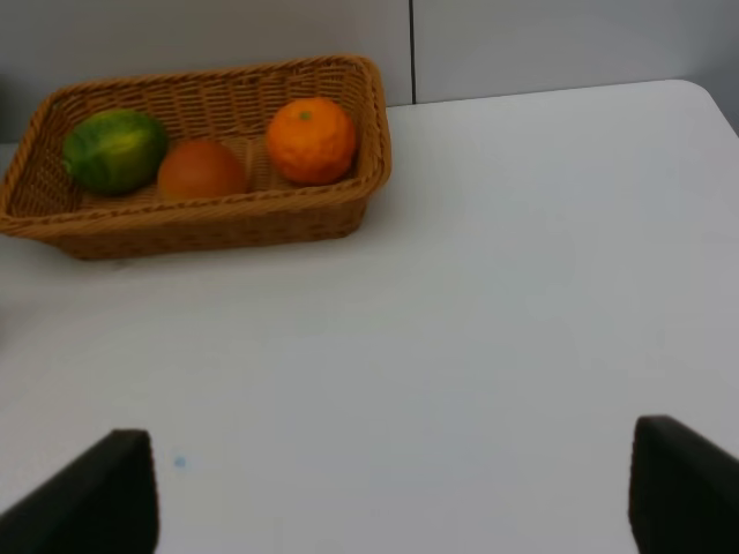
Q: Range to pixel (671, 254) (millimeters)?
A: 531
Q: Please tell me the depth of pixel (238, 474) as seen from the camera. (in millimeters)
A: 427
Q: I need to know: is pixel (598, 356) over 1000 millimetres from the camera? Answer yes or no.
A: No.
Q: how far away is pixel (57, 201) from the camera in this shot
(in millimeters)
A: 591
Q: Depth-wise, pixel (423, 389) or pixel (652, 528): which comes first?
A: pixel (652, 528)
